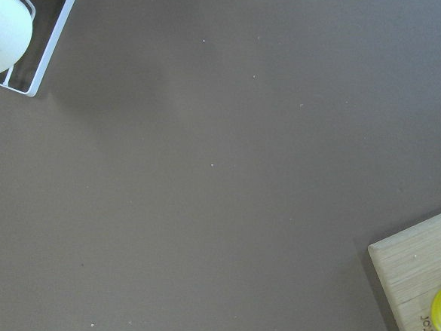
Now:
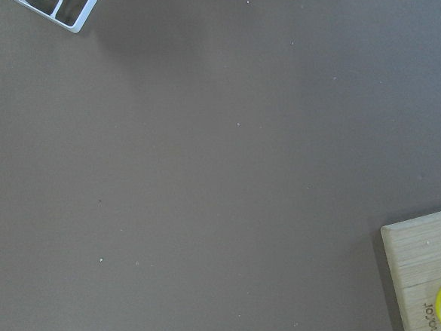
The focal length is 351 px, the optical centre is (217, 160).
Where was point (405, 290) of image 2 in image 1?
[400, 307]
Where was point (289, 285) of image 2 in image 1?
[286, 319]
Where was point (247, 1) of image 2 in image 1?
[203, 40]
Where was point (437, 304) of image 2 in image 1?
[433, 315]
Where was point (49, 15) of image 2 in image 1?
[1, 84]
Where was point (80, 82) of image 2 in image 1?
[44, 147]
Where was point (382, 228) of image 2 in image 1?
[369, 247]
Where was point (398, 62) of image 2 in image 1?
[361, 80]
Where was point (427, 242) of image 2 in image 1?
[414, 255]
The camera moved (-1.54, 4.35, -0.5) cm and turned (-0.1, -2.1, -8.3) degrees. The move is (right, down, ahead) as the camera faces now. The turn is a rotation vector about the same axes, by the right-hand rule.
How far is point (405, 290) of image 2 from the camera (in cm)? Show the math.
Same point in image 1: (400, 307)
Lens distortion: small
Corrected for the turn = (400, 307) rotated by (0.1, 2.1, 8.3) degrees = (393, 335)
Disparity in y = 335 - 290 = 45 px
Pixels from centre = 335 - 160 = 175 px
Depth = (focal length * move down - pixels from centre * move ahead) / disparity = (351 * 4.35 - 175 * (-0.5)) / 45 = (1526.85 - (-87.5)) / 45 = 1614.35 / 45 = 35.9 cm
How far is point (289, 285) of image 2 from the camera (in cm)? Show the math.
Same point in image 1: (286, 319)
Lens distortion: small
Corrected for the turn = (286, 319) rotated by (0.1, 2.1, 8.3) degrees = (275, 329)
Disparity in y = 329 - 285 = 44 px
Pixels from centre = 329 - 160 = 169 px
Depth = (focal length * move down - pixels from centre * move ahead) / disparity = (351 * 4.35 - 169 * (-0.5)) / 44 = (1526.85 - (-84.5)) / 44 = 1611.35 / 44 = 36.6 cm
